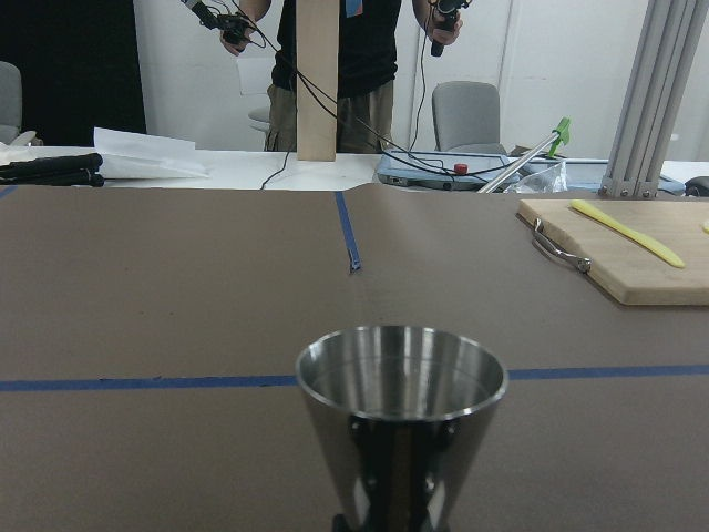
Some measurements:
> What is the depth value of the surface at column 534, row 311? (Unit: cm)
41.0 cm
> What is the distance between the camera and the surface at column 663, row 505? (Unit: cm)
24.4 cm
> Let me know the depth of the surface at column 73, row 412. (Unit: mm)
287 mm
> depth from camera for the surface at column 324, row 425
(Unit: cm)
17.2 cm
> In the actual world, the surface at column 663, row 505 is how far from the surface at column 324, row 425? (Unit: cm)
18.3 cm
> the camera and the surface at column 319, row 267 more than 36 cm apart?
Yep
